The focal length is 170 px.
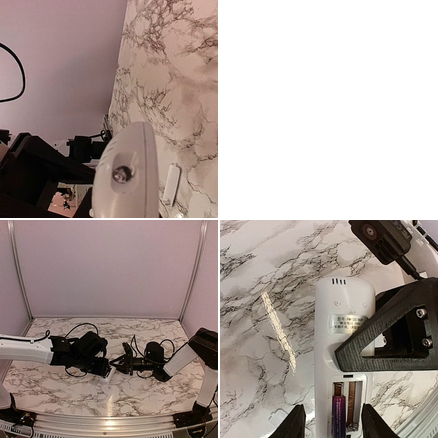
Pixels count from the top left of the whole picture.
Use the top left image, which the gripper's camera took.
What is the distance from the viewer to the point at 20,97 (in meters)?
0.669

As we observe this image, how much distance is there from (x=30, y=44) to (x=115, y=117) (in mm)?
444

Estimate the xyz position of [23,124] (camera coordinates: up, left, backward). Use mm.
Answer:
(-71, 397, -717)

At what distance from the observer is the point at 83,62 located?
25.95 inches

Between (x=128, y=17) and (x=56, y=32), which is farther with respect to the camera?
(x=56, y=32)

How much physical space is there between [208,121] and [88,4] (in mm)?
634

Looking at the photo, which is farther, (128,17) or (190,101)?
(128,17)

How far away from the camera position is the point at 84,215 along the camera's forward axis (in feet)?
0.209

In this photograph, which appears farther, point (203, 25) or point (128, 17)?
point (128, 17)

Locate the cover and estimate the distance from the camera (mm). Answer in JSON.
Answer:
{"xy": [172, 184], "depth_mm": 205}

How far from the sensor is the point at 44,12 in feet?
1.877

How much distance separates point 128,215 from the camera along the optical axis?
0.037m

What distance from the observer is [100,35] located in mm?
631

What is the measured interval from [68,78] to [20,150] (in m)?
0.559

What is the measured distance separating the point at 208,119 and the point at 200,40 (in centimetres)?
9.5

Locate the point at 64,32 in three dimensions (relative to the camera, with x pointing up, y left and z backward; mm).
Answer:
(299, 176, -611)

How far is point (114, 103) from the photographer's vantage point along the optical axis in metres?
0.596

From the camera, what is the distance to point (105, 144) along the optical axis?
0.557m
